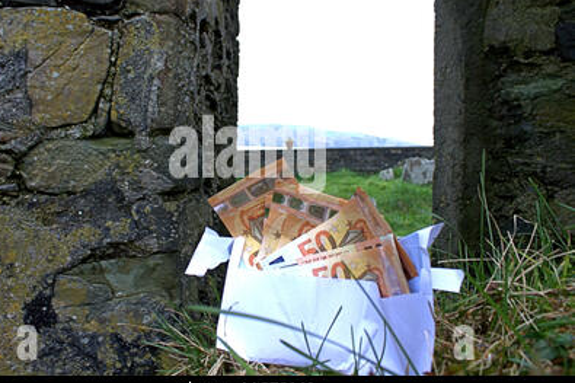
how far the white envelope at 326,312 from the 50 euro note at 341,235
2.9 in
What's the z-distance of the white envelope from the camera?
19.6 in
For this image, determine the depth of the 50 euro note at 341,235.
21.5 in
Work out how far the point at 79,8 is from the point at 345,211.
11.3 in
Estimate the distance from the camera to the point at 345,211.
21.6 in
Please report the distance between the lens and the point at 45,16.
22.0 in
